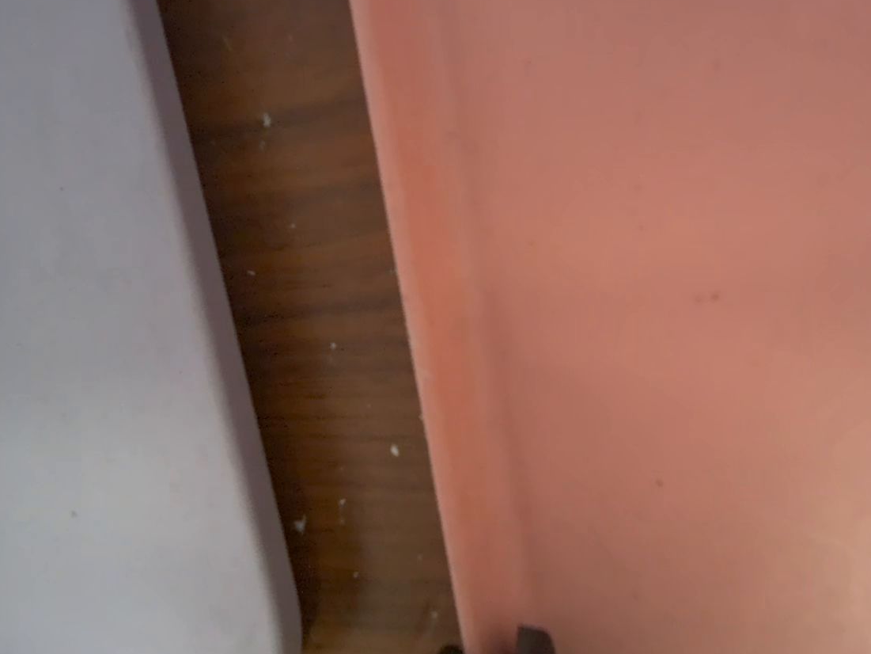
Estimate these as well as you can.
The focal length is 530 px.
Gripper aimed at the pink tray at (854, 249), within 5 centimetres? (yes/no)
no
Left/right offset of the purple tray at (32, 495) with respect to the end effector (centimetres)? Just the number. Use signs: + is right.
-11.3
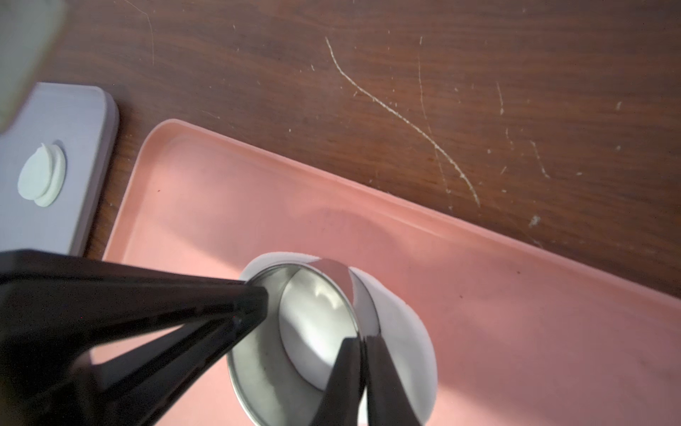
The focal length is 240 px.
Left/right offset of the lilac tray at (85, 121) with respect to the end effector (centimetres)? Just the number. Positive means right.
-27.6
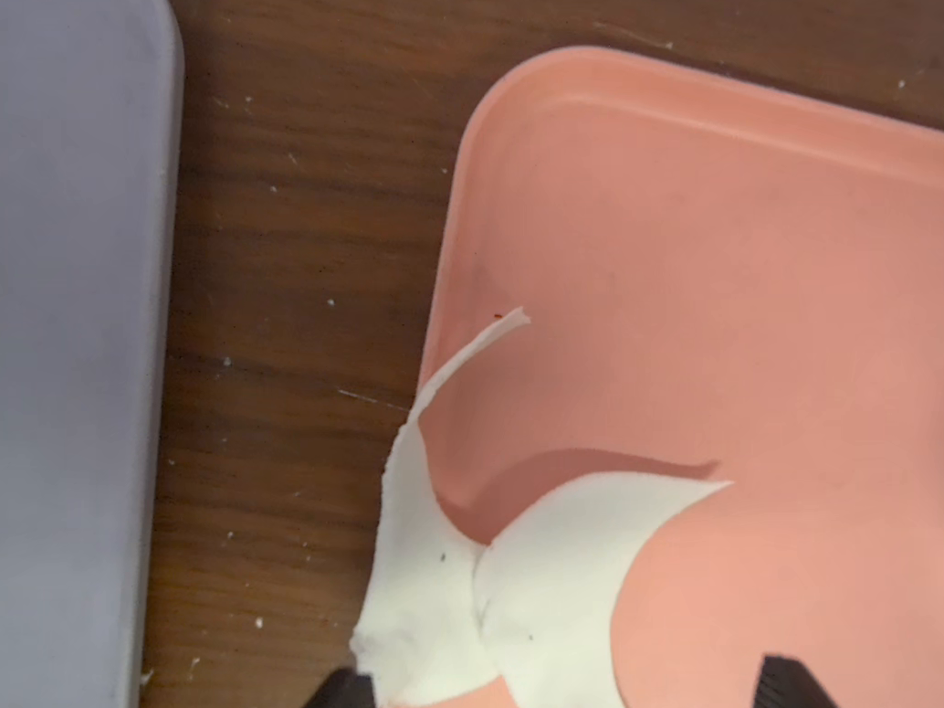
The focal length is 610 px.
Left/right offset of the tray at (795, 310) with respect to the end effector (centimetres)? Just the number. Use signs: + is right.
7.5
